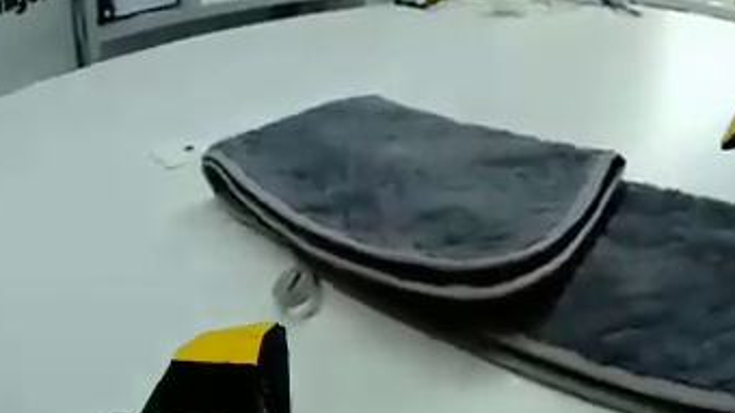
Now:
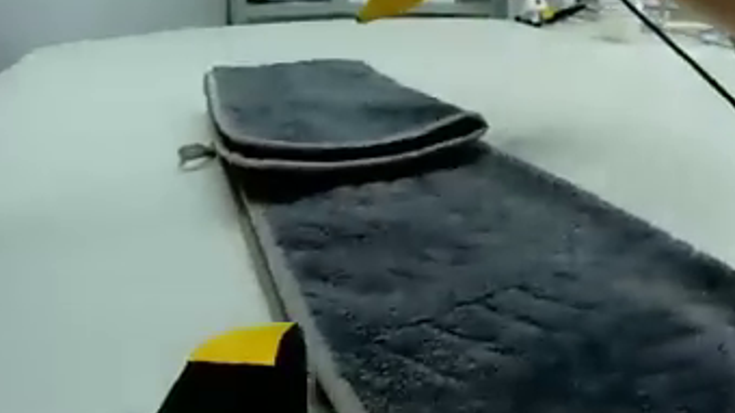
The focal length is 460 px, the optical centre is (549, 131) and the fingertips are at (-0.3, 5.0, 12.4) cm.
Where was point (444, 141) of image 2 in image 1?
[606, 190]
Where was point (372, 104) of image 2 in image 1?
[470, 158]
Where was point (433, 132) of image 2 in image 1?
[602, 186]
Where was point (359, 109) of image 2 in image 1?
[465, 167]
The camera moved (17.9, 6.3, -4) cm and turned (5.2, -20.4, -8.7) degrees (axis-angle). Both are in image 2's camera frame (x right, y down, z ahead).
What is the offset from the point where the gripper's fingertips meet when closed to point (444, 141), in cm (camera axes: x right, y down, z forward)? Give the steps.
Match in image 1: (606, 190)
Lens distortion: small
Corrected for the turn = (606, 190) rotated by (-5.2, 20.4, 8.7) degrees = (775, 265)
Parallax in x = 775 - 444 = 331 px
Pixels from centre = 775 - 549 = 226 px
Depth = (focal length * move right - pixels from centre * move ahead) / parallax = (460 * 17.9 - 226 * (-4)) / 331 = (8234 - (-904)) / 331 = 9138 / 331 = 27.6 cm
Right of the camera ≈ -6.5 cm
Down from the camera ≈ 0.6 cm
Offset = (right, down, depth) - fingertips = (-6.5, 0.6, 27.6) - (-0.3, 5.0, 12.4) = (-6.2, -4.4, 15.2) cm
Would closing now pinch that exact spot? no
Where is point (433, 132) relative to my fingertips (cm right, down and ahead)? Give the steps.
Match in image 1: (602, 186)
Lens distortion: small
Corrected for the turn = (602, 186) rotated by (-5.2, 20.4, 8.7) degrees = (771, 260)
Parallax in x = 771 - 433 = 338 px
Pixels from centre = 771 - 549 = 222 px
Depth = (focal length * move right - pixels from centre * move ahead) / parallax = (460 * 17.9 - 222 * (-4)) / 338 = (8234 - (-888)) / 338 = 9122 / 338 = 27.0 cm
Right of the camera ≈ -7.0 cm
Down from the camera ≈ 0.1 cm
Offset = (right, down, depth) - fingertips = (-7.0, 0.1, 27.0) - (-0.3, 5.0, 12.4) = (-6.7, -4.9, 14.6) cm
Would closing now pinch that exact spot? no
